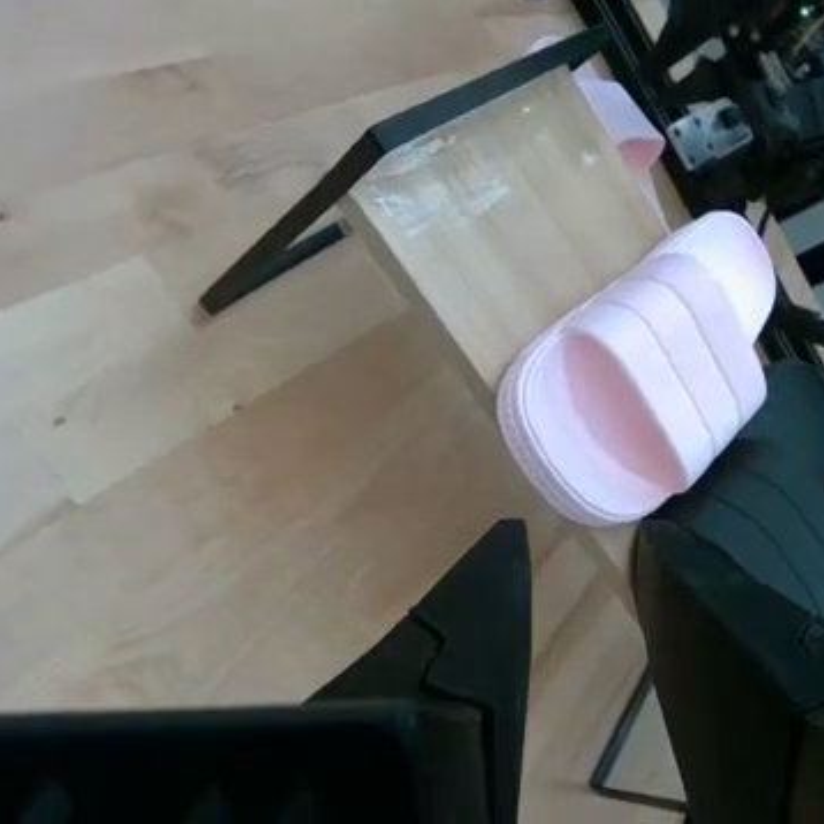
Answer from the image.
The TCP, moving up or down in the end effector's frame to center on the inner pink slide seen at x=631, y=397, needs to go 47 mm down.
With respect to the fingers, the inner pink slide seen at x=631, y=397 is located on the right.
